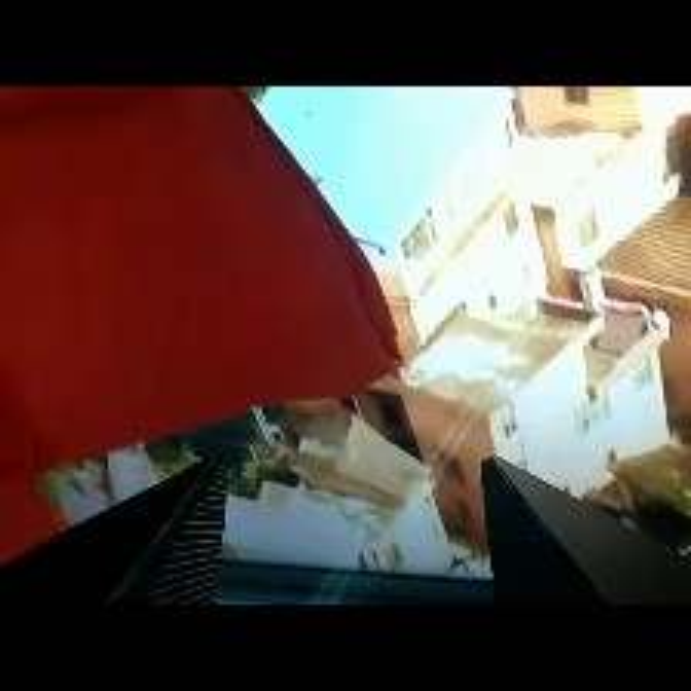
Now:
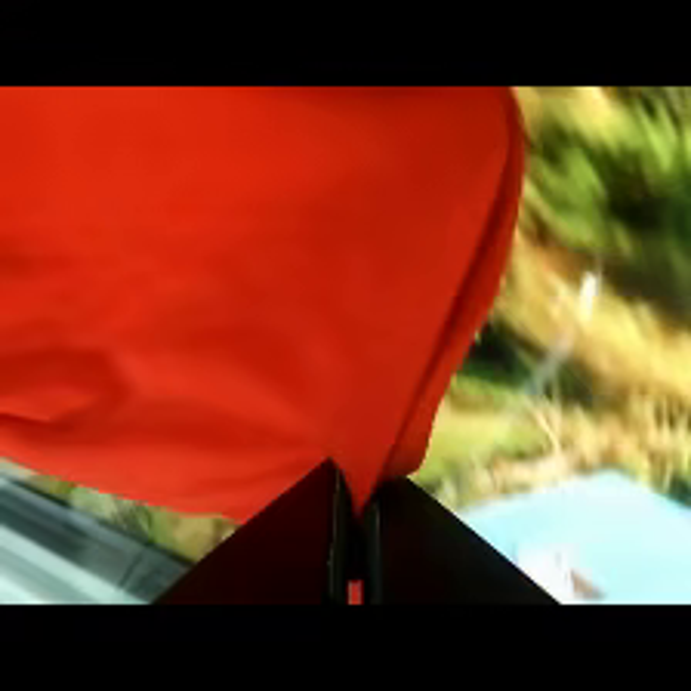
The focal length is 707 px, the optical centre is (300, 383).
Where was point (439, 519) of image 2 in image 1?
on the gripper
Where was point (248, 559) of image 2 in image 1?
on the gripper
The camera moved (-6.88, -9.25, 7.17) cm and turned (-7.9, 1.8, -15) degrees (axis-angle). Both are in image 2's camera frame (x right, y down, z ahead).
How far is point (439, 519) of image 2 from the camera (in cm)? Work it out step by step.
Match in image 1: it moves with the camera, so can't triangulate
Estimated depth ≈ 13.3 cm
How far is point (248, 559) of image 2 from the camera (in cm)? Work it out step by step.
Match in image 1: it moves with the camera, so can't triangulate
Estimated depth ≈ 11.5 cm
